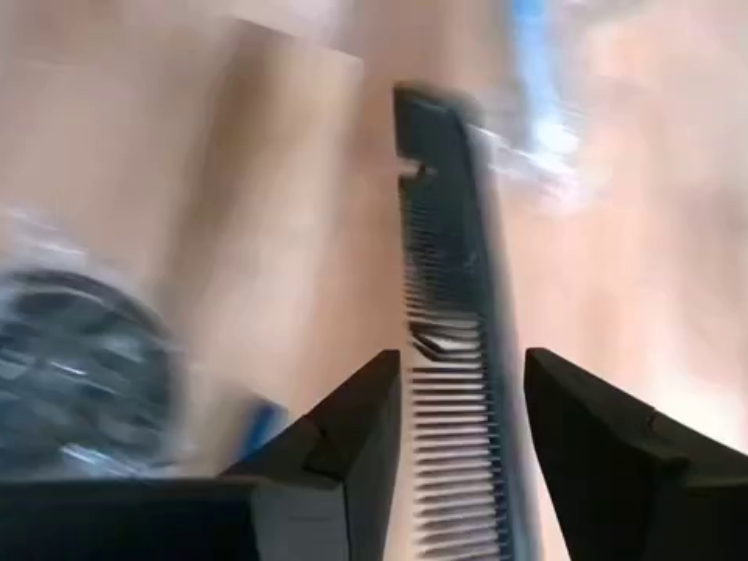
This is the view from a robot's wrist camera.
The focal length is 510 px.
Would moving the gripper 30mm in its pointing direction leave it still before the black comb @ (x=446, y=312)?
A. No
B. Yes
B
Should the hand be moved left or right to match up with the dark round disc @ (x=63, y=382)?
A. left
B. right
A
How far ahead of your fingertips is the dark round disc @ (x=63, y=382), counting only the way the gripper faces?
15mm
